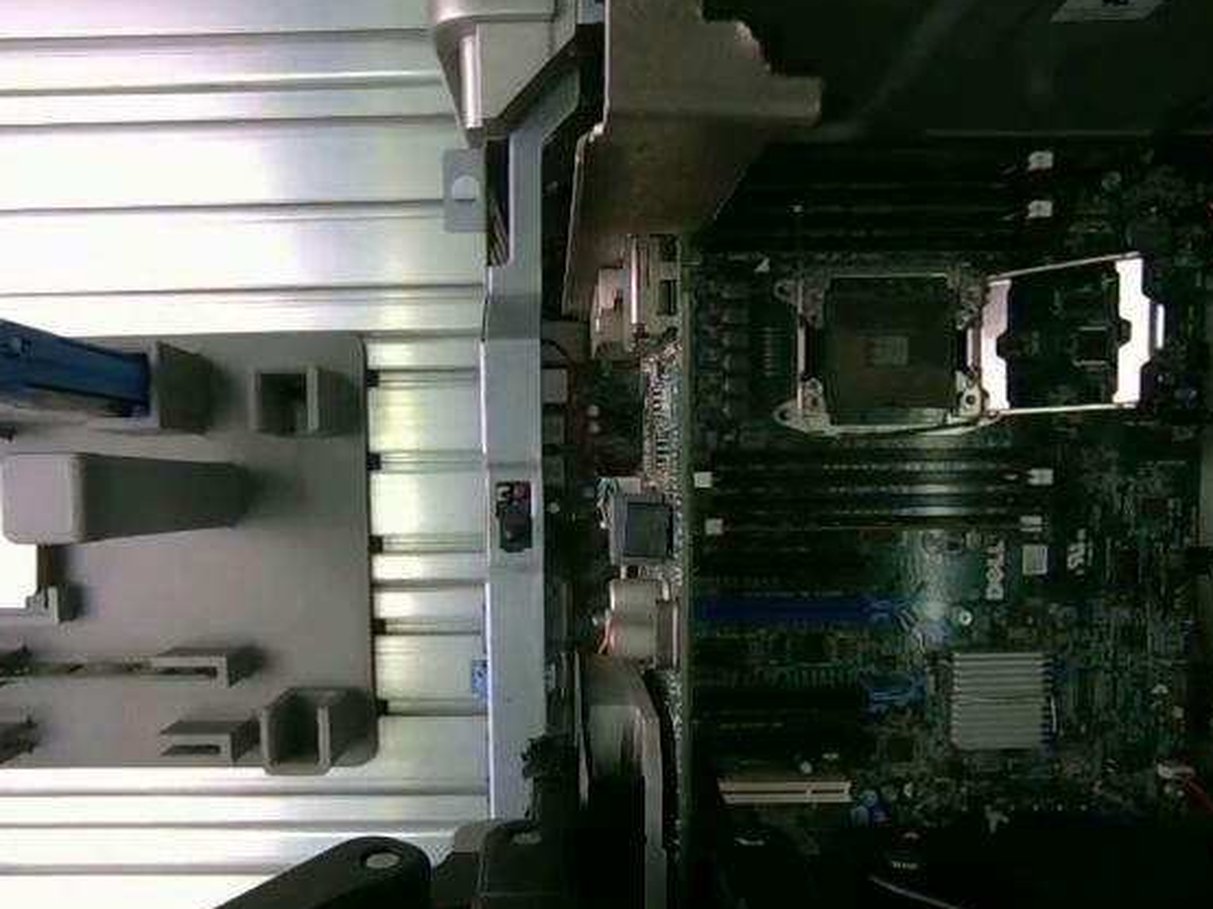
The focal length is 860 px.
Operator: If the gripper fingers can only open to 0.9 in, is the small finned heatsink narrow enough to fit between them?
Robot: no
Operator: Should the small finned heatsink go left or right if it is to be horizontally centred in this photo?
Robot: left
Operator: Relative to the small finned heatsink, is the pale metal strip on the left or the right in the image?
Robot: left
